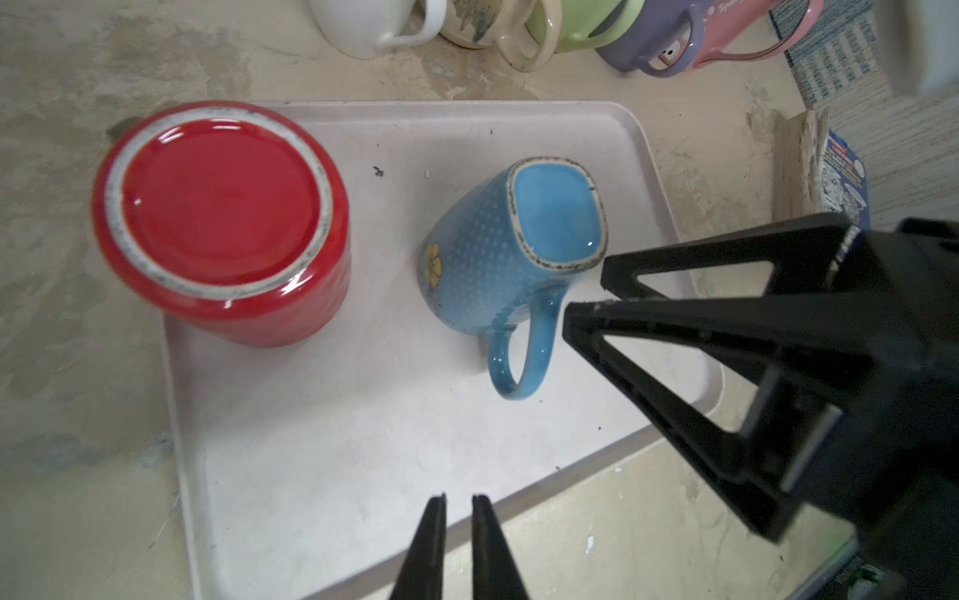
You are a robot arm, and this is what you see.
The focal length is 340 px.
Input: How much higher or lower than the tool line is the speckled blue ceramic mug located at (511,246), as seen by the wrist camera in cm? Roughly is fine.
Output: 4 up
Input: How much higher or lower than the tool line is the glossy red ceramic mug located at (221,209), as seen by the wrist camera in cm? Roughly is fine.
Output: 6 up
Input: What's the horizontal offset of the glossy red ceramic mug located at (221,209) from the tool tip in this view in cm? Roughly is fine.
Output: 8 to the left
Input: Is the speckled blue ceramic mug located at (511,246) to the gripper's left or to its right?
Output: right
Input: Determine whether the tray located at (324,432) is positioned to the right of the gripper in the frame. True or false?
Output: False
